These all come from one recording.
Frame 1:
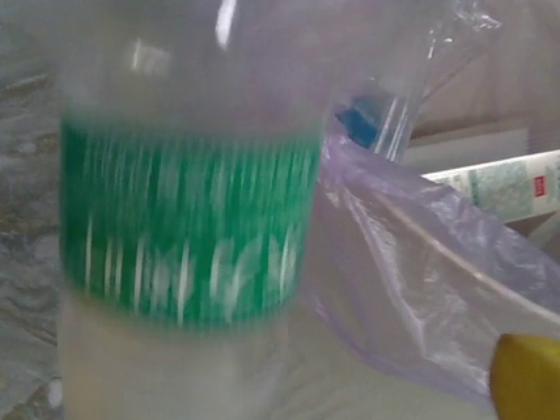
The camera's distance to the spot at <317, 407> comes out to 43 cm.
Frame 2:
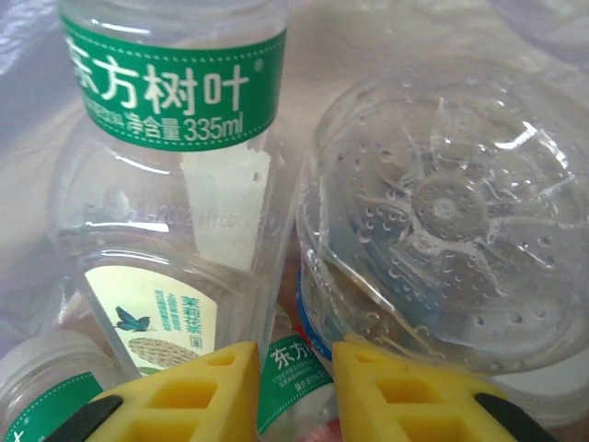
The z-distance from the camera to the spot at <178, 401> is 7 cm.
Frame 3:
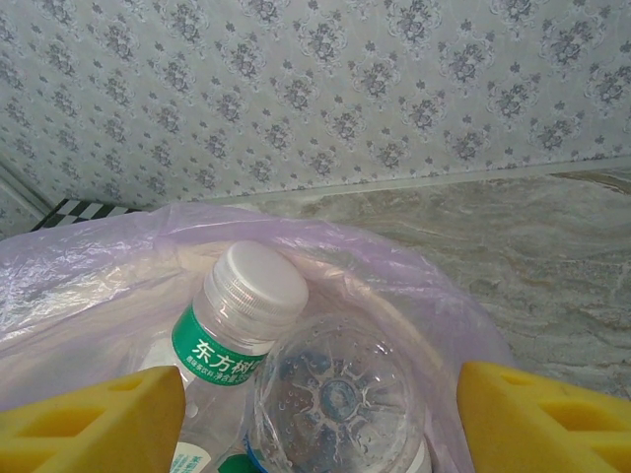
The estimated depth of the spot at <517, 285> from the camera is 45 cm.
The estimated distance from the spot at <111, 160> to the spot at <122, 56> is 23 cm.
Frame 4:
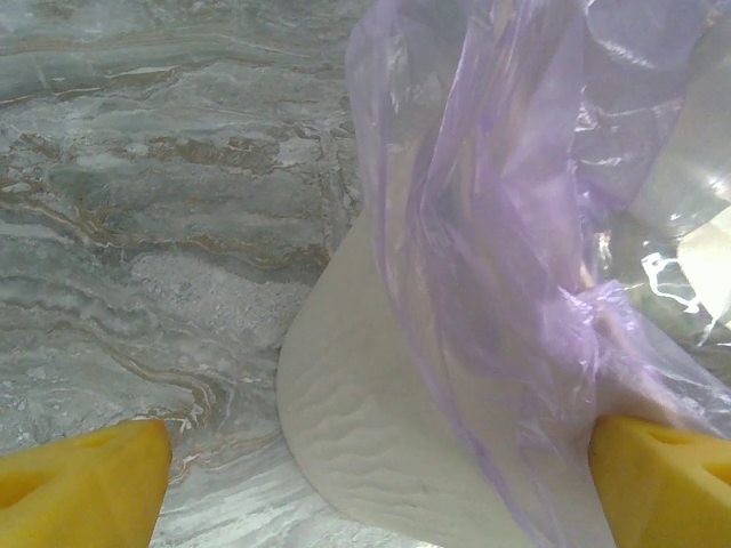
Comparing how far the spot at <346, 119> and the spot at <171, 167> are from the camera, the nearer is the spot at <171, 167>.
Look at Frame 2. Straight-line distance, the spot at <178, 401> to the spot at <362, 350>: 4 cm.
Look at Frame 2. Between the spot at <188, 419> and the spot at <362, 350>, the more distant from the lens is the spot at <362, 350>.
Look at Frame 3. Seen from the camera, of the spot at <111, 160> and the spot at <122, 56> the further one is the spot at <111, 160>.
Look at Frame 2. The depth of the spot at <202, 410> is 6 cm.
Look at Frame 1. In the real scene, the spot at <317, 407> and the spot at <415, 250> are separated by 31 cm, point to point.
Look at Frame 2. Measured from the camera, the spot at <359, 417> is 6 cm away.
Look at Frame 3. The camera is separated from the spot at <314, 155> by 64 cm.
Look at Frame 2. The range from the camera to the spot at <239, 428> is 7 cm.
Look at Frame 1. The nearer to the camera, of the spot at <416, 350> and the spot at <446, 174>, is the spot at <416, 350>.
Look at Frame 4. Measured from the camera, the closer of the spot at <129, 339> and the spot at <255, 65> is the spot at <129, 339>.
